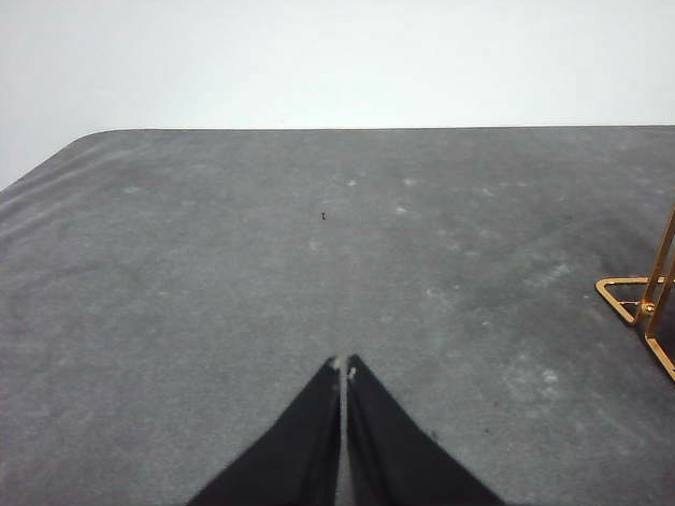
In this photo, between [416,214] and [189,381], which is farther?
[416,214]

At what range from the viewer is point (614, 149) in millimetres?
618

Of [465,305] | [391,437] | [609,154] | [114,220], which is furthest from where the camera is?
[609,154]

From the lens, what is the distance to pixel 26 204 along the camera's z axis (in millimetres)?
508

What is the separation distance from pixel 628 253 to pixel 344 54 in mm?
453

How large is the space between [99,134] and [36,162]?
12.3cm

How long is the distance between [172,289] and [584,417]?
285 millimetres

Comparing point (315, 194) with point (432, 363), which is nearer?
point (432, 363)

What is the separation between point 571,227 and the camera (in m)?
0.44

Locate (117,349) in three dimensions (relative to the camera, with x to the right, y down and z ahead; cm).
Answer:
(-14.0, 6.2, 31.4)

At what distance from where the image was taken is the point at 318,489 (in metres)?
0.09

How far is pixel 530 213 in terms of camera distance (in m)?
0.47

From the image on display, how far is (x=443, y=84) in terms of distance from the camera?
2.274 feet

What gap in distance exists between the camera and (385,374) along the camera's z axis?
0.960ft

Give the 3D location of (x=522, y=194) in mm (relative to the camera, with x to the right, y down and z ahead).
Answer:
(193, -61, 508)

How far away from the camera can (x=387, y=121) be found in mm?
719

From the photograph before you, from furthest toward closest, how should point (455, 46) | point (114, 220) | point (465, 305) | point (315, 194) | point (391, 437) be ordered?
point (455, 46), point (315, 194), point (114, 220), point (465, 305), point (391, 437)

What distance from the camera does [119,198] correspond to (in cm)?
52.0

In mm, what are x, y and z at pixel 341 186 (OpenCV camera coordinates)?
(4, -74, 542)

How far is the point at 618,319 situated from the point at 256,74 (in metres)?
0.56

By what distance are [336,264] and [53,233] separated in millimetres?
266

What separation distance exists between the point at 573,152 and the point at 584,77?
0.14 m

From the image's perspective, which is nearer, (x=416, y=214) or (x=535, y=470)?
(x=535, y=470)
